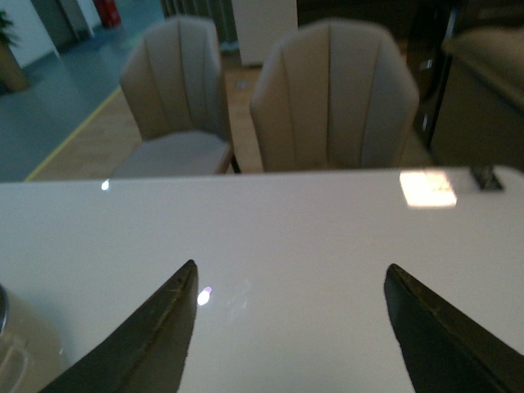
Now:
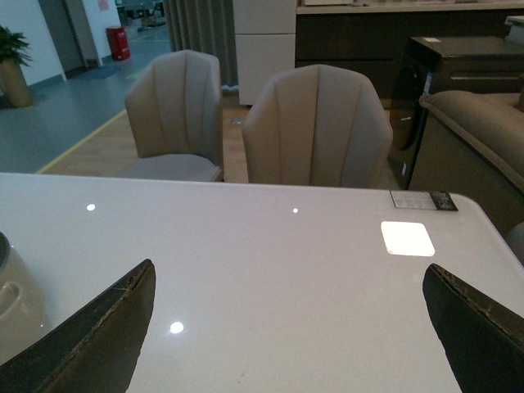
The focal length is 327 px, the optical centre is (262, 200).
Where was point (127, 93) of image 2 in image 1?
[121, 73]
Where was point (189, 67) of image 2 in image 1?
[184, 37]
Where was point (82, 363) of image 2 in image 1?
on the gripper
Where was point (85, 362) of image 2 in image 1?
on the gripper
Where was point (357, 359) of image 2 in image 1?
out of view
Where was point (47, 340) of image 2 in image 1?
on the gripper
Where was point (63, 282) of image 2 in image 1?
[78, 307]
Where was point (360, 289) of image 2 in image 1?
hidden
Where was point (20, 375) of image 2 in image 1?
on the gripper
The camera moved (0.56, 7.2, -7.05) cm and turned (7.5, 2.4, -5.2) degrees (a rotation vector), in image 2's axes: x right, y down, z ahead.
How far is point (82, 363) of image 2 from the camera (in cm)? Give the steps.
Same point in image 1: it moves with the camera, so can't triangulate
Estimated depth ≈ 6.5 cm
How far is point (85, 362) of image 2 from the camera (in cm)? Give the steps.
Same point in image 1: it moves with the camera, so can't triangulate
Estimated depth ≈ 6.7 cm
